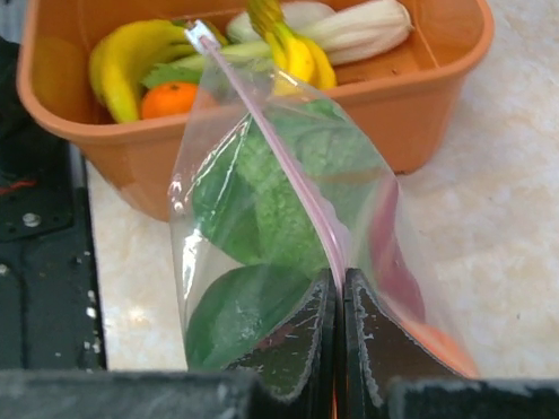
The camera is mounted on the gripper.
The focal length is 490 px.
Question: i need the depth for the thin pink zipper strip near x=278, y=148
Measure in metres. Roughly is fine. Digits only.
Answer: 0.18

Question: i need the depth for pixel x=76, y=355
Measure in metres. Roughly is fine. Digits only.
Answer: 0.46

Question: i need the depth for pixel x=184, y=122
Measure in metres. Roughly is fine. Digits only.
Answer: 0.36

